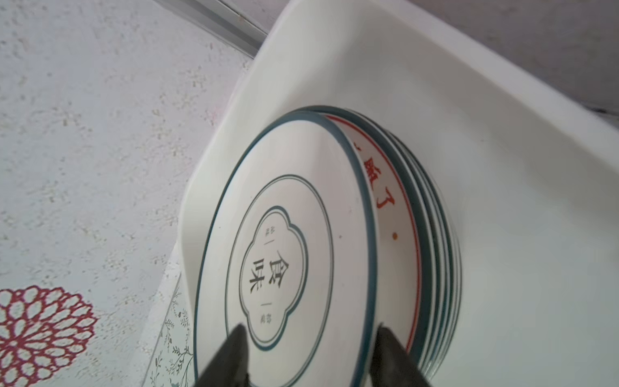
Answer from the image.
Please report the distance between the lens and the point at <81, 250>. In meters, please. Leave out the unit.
0.371
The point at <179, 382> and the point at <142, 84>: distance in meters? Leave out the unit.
0.369
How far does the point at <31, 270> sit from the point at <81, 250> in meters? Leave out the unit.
0.052
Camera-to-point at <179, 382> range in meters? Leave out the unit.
0.377
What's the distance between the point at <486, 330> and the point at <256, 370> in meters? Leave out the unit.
0.122
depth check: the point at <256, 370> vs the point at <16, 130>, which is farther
point at <16, 130>
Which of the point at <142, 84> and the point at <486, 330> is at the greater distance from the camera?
point at <142, 84>
